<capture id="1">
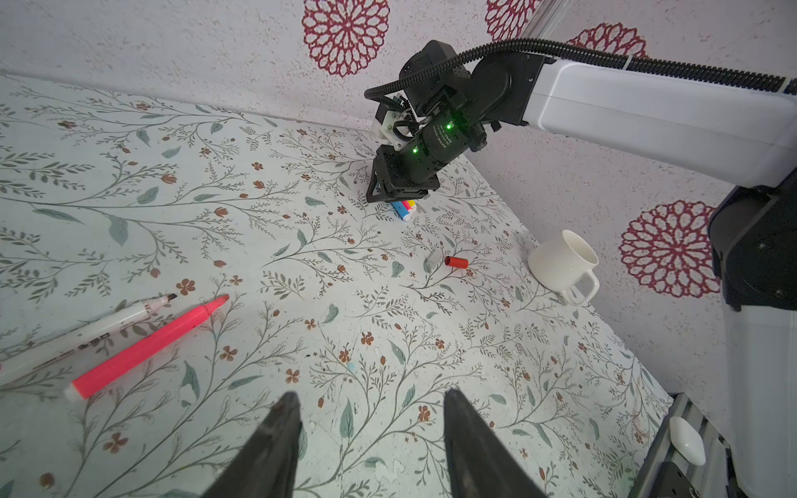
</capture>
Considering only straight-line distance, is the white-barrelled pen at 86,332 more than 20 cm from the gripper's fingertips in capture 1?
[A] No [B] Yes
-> B
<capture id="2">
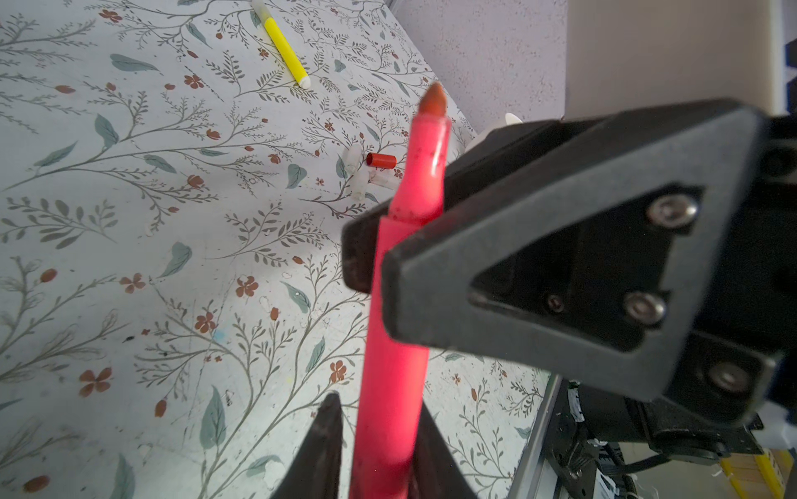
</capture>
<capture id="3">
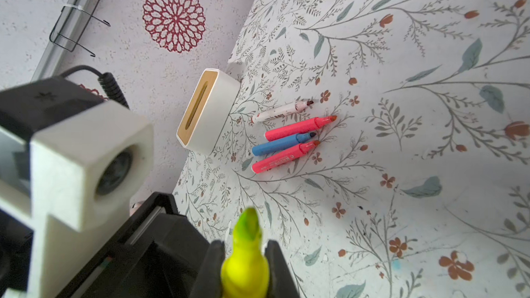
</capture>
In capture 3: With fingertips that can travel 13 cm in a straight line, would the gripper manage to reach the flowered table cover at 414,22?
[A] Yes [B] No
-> B
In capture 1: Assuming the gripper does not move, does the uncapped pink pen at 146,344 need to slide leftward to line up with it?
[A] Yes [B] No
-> B
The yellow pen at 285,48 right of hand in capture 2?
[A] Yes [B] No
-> B
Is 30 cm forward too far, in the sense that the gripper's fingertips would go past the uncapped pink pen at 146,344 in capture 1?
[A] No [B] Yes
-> B
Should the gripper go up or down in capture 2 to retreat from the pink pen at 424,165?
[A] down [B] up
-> A
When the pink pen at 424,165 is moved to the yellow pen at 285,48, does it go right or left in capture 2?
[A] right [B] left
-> B
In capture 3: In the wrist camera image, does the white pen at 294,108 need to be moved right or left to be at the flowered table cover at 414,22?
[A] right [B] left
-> A
